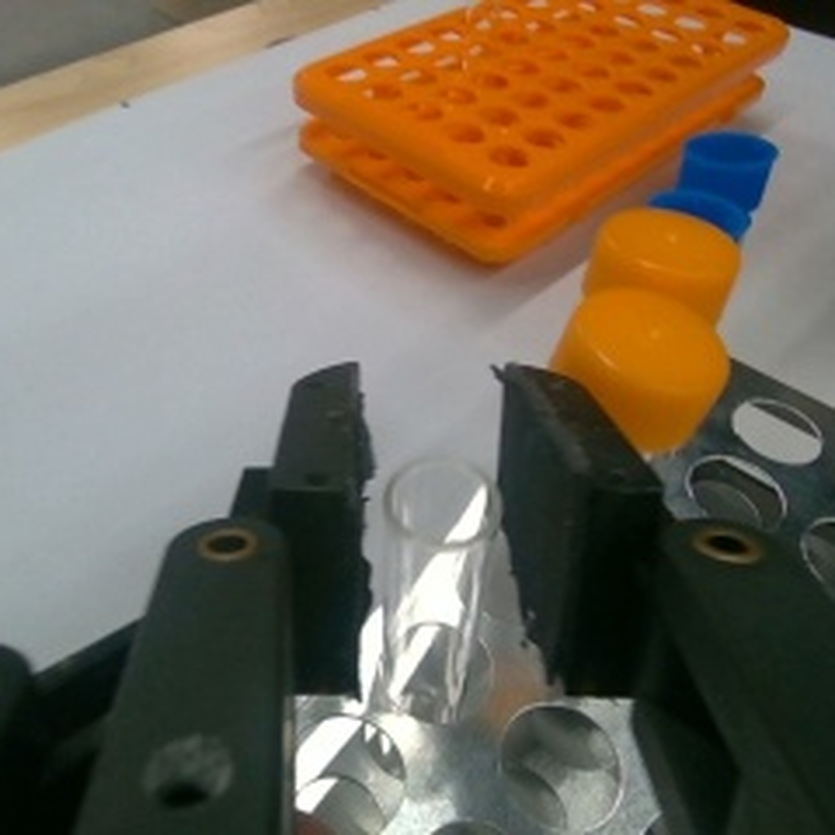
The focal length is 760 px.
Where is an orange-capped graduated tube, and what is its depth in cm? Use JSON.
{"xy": [638, 349], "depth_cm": 7.9}
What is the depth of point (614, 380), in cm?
7.8
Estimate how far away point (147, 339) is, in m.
0.28
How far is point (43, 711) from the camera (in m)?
0.06
